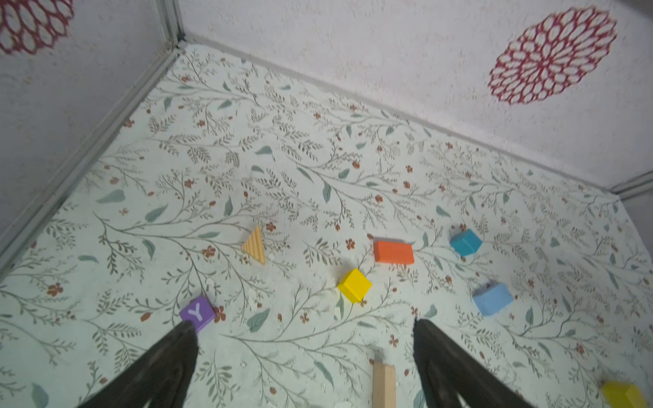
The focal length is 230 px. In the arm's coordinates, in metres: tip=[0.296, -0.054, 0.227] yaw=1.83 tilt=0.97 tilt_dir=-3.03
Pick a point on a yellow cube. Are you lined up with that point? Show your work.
Yellow cube: at (354, 285)
Where the gripper would land, going straight down: (265, 334)
Error right in the picture ≈ 0.111 m
Error up in the picture ≈ 0.053 m
Picture right, in the arm's axes = (cos(yaw), sin(yaw)) = (cos(1.83), sin(1.83)) = (-0.256, 0.967)
Picture up, in the arm's axes = (-sin(yaw), cos(yaw)) = (-0.967, -0.256)
Move = error right · picture right + error up · picture up = 0.111 · (-0.256, 0.967) + 0.053 · (-0.967, -0.256) = (-0.080, 0.094) m
Goal = tip + move = (0.296, -0.054) + (-0.080, 0.094) = (0.216, 0.040) m
Length of the move = √((-0.080)² + 0.094²) = 0.123 m
Lined up (within 0.02 m)? 0.123 ≥ 0.02, so no
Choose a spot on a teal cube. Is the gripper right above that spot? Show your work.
Teal cube: at (466, 242)
Where the gripper would land, going straight down: (265, 334)
Error right in the picture ≈ 0.320 m
Error up in the picture ≈ 0.123 m
Picture right, in the arm's axes = (cos(yaw), sin(yaw)) = (cos(1.83), sin(1.83)) = (-0.256, 0.967)
Picture up, in the arm's axes = (-sin(yaw), cos(yaw)) = (-0.967, -0.256)
Move = error right · picture right + error up · picture up = 0.320 · (-0.256, 0.967) + 0.123 · (-0.967, -0.256) = (-0.201, 0.278) m
Goal = tip + move = (0.296, -0.054) + (-0.201, 0.278) = (0.095, 0.224) m
Length of the move = √((-0.201)² + 0.278²) = 0.343 m
Lined up (within 0.02 m)? 0.343 ≥ 0.02, so no
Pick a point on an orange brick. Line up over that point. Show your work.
Orange brick: at (391, 252)
Where the gripper would land, going straight down: (265, 334)
Error right in the picture ≈ 0.184 m
Error up in the picture ≈ 0.103 m
Picture right, in the arm's axes = (cos(yaw), sin(yaw)) = (cos(1.83), sin(1.83)) = (-0.256, 0.967)
Picture up, in the arm's axes = (-sin(yaw), cos(yaw)) = (-0.967, -0.256)
Move = error right · picture right + error up · picture up = 0.184 · (-0.256, 0.967) + 0.103 · (-0.967, -0.256) = (-0.147, 0.152) m
Goal = tip + move = (0.296, -0.054) + (-0.147, 0.152) = (0.149, 0.098) m
Length of the move = √((-0.147)² + 0.152²) = 0.211 m
Lined up already (within 0.02 m)? 0.211 ≥ 0.02, so no
